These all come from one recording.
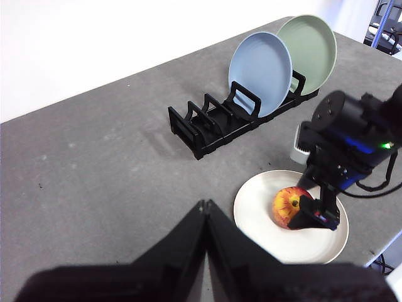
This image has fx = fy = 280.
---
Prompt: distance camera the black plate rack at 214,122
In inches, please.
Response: 25.8

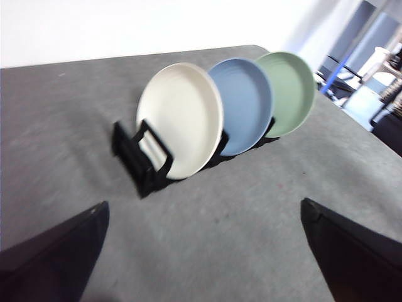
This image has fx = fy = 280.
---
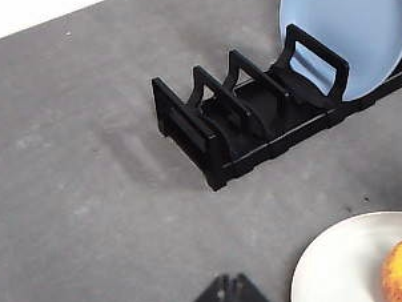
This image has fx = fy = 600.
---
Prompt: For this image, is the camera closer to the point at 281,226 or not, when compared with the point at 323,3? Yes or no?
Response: yes

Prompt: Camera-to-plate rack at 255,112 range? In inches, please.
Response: 25.6

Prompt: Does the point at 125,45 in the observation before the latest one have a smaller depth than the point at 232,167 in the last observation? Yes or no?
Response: no

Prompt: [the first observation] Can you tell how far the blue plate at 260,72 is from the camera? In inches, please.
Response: 27.3

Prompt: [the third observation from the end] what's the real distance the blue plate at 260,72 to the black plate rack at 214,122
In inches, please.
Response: 6.8

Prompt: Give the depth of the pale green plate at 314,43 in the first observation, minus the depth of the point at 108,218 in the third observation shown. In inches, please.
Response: 3.7

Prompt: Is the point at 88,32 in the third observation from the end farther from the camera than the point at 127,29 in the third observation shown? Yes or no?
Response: no

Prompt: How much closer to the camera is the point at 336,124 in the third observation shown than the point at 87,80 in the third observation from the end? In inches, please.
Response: 4.9

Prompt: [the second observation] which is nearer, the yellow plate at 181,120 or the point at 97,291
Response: point at 97,291

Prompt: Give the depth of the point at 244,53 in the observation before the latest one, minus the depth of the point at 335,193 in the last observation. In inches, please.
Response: 15.8

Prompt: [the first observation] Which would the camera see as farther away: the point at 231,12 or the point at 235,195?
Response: point at 231,12

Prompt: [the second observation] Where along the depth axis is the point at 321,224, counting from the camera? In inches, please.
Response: 4.5

